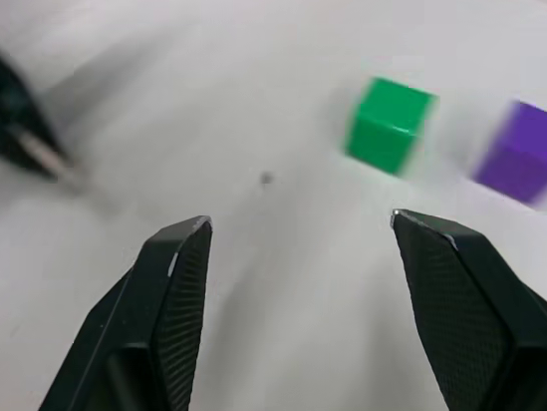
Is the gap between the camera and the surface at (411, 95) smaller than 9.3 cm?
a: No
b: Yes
a
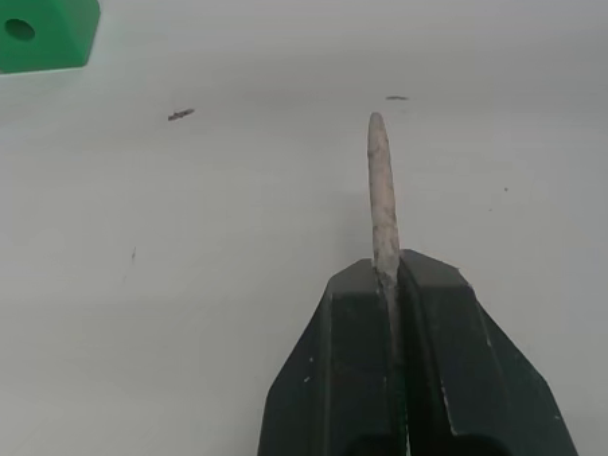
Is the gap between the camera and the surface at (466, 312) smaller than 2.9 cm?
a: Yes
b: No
b
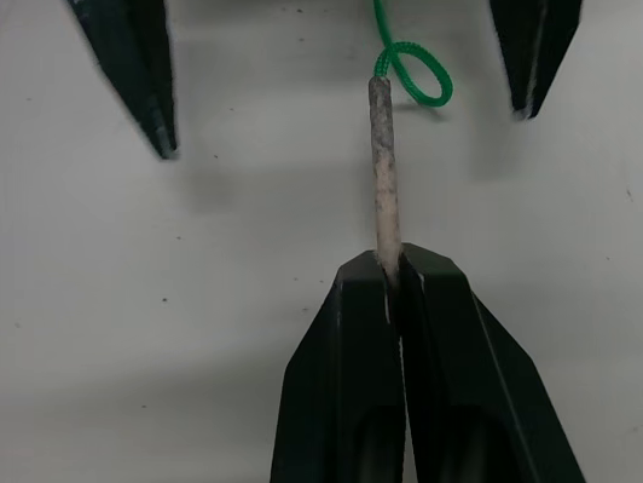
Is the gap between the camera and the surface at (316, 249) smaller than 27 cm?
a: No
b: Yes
b
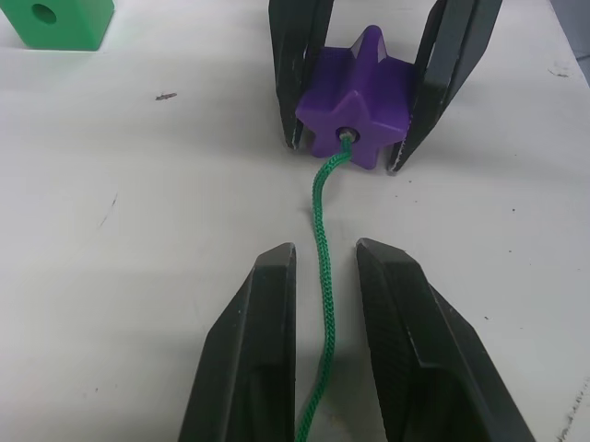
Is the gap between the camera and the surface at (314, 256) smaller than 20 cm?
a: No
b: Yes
b
